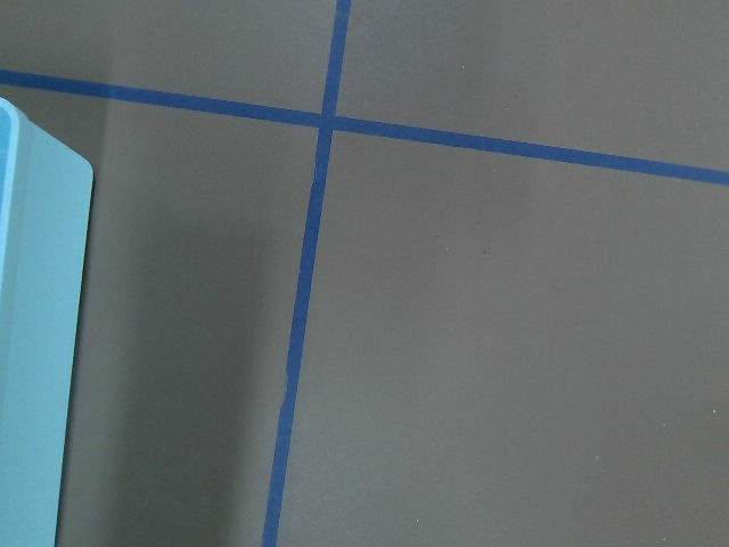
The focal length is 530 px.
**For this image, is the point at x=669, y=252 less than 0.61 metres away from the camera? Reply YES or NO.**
YES

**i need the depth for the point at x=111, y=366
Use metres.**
0.375 metres

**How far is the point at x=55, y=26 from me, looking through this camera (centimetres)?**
37.5 centimetres

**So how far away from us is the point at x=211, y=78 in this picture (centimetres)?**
38.0 centimetres

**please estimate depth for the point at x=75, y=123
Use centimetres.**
37.5 centimetres

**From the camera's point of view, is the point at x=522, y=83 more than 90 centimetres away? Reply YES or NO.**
NO

